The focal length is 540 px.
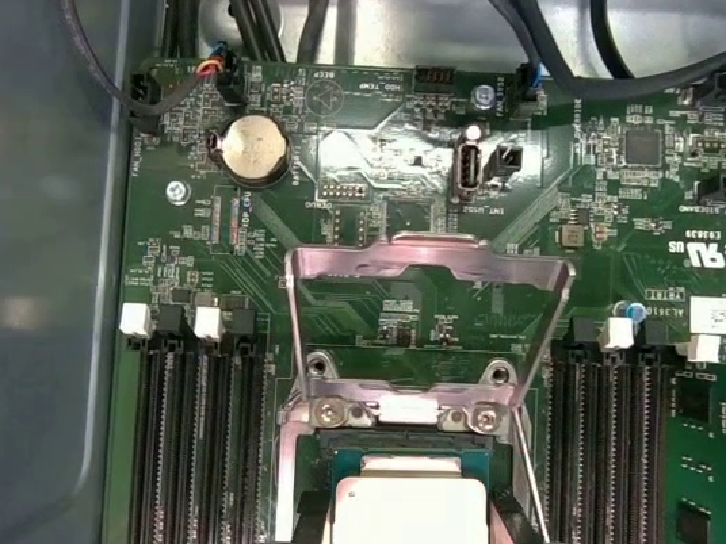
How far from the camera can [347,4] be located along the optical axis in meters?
0.192

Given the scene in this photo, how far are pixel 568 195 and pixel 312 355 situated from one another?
94mm

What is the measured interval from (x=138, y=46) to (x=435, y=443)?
15.5 centimetres

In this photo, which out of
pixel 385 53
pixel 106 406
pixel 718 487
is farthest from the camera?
pixel 385 53

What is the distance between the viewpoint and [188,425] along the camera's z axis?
16.0 centimetres

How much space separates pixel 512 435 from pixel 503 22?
0.141 metres

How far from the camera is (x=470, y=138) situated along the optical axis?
16.0 centimetres

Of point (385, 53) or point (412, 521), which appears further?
point (385, 53)

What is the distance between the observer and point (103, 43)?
0.158 metres

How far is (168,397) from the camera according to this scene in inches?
6.32

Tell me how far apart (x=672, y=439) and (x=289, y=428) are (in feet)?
0.369

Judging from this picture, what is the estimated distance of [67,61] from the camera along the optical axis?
14.0 cm

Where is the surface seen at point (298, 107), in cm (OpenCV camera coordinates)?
(-2.0, -5.2, 17.3)

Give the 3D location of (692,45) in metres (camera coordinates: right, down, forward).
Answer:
(0.116, -0.080, 0.187)

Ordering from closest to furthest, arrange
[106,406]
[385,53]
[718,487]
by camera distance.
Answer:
[718,487] < [106,406] < [385,53]

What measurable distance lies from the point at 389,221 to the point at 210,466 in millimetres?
92

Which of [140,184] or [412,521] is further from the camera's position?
[140,184]

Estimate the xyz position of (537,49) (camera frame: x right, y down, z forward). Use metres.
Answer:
(0.046, -0.059, 0.141)

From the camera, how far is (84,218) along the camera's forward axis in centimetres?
15.2

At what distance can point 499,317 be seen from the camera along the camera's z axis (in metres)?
0.165

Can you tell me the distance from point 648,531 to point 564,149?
0.119 meters

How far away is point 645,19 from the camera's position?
0.618 feet
